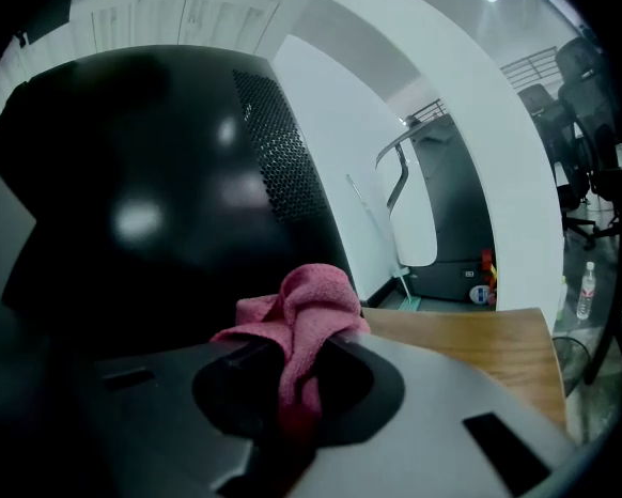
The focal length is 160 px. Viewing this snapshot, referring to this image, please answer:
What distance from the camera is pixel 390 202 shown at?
1.052 m

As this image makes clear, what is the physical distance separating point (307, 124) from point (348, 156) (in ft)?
1.428

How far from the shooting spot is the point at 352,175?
4.011 ft

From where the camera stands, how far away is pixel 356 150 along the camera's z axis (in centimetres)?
134.4

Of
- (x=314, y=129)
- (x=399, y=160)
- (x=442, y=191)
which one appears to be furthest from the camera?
(x=314, y=129)

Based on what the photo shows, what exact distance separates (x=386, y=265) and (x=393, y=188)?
62.5cm

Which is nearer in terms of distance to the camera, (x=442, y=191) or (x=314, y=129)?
(x=442, y=191)

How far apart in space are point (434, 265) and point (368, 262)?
18.45 inches

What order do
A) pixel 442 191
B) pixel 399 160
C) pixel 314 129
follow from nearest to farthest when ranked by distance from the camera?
pixel 442 191 → pixel 399 160 → pixel 314 129

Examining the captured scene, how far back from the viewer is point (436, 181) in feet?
2.424

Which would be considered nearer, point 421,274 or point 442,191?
point 442,191

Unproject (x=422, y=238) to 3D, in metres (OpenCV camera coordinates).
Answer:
(0.696, -0.060, 0.904)

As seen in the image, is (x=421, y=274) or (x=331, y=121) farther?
(x=331, y=121)

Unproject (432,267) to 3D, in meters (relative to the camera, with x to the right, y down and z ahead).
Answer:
(0.749, 0.117, 0.875)

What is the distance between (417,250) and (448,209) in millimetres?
319

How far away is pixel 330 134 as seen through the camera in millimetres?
1197

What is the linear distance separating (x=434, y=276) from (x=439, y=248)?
0.587 ft

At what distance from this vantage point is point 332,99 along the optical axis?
4.496 ft

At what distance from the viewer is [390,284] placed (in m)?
1.259

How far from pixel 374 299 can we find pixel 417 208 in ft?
2.314

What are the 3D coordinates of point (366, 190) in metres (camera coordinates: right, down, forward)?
(0.463, -0.483, 1.274)

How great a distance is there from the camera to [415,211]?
0.904 metres

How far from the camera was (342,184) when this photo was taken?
1.170 meters
